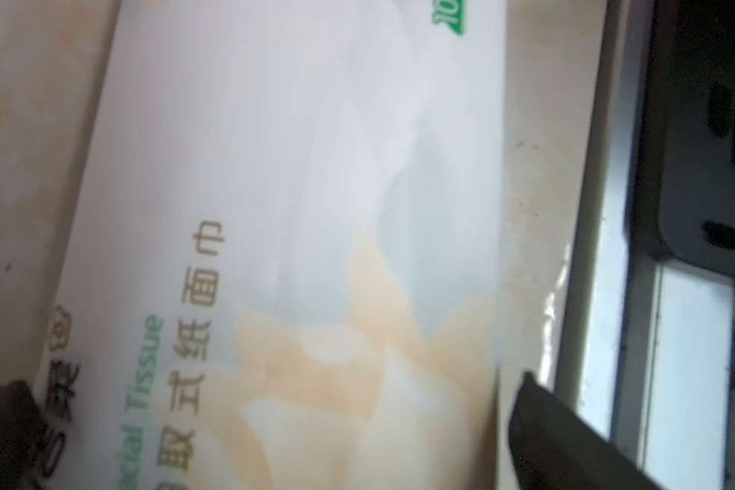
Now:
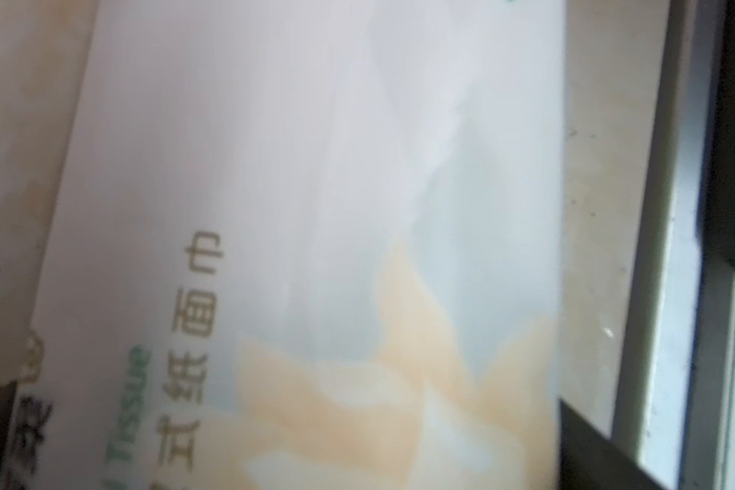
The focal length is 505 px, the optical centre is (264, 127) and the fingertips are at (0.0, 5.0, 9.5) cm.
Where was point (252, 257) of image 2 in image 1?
[247, 242]
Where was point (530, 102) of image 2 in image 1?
[474, 119]
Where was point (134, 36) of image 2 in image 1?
[146, 60]
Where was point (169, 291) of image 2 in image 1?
[179, 270]
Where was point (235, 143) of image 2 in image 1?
[233, 149]
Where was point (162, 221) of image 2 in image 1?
[173, 213]
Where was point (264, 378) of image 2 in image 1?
[257, 339]
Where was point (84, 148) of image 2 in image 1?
[104, 154]
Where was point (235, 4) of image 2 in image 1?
[233, 35]
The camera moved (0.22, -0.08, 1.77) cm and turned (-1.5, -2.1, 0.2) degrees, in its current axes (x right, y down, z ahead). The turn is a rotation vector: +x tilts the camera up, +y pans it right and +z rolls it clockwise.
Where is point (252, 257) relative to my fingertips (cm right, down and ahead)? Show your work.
Match in image 1: (247, 242)
Lens distortion: small
Corrected for the turn = (247, 242) rotated by (1.5, 2.1, -0.2) degrees = (266, 228)
Shift in y = 228 - 257 = -29 px
Pixels from centre = 228 - 127 = 101 px
Depth = (focal length * move down - pixels from centre * move ahead) / shift = (505 * (-0.08) - 101 * 1.77) / (-29) = (-40.4 - 178.77) / (-29) = -219.17 / (-29) = 7.6 cm
Right of the camera = (x - centre x) * depth / focal length = (252 - 264) * 7.6 / 505 = -0.2 cm
Down from the camera = (y - centre y) * depth / focal length = (257 - 127) * 7.6 / 505 = 2.0 cm
Offset = (right, down, depth) - fingertips = (-0.2, 2.0, 7.6) - (0.0, 5.0, 9.5) = (-0.2, -3.0, -1.9) cm
Between the fingers? no
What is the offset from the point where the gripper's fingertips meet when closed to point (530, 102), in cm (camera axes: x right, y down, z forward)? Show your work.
Match in image 1: (474, 119)
Lens distortion: small
Corrected for the turn = (474, 119) rotated by (1.5, 2.1, -0.2) degrees = (496, 105)
Shift in x = 496 - 530 = -34 px
Pixels from centre = 496 - 264 = 232 px
Depth = (focal length * move right - pixels from centre * move ahead) / shift = (505 * 0.22 - 232 * 1.77) / (-34) = (111.1 - 410.64) / (-34) = -299.54 / (-34) = 8.8 cm
Right of the camera = (x - centre x) * depth / focal length = (530 - 264) * 8.8 / 505 = 4.6 cm
Down from the camera = (y - centre y) * depth / focal length = (102 - 127) * 8.8 / 505 = -0.4 cm
Offset = (right, down, depth) - fingertips = (4.6, -0.4, 8.8) - (0.0, 5.0, 9.5) = (4.6, -5.4, -0.7) cm
Between the fingers? no
